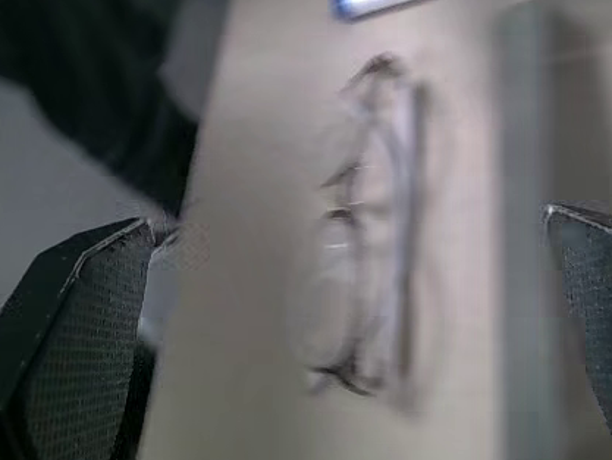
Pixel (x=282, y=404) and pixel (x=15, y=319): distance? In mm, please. roughly 140 millimeters
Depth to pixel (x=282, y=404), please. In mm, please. roughly 195 millimeters
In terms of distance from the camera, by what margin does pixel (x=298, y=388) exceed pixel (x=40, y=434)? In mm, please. roughly 133 millimeters
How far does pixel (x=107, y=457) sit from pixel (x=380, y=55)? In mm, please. roughly 211 millimeters
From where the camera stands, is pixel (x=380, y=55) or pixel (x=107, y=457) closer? pixel (x=107, y=457)
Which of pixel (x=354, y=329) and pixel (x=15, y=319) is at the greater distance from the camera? pixel (x=354, y=329)
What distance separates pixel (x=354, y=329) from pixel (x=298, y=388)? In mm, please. roughly 27 millimeters
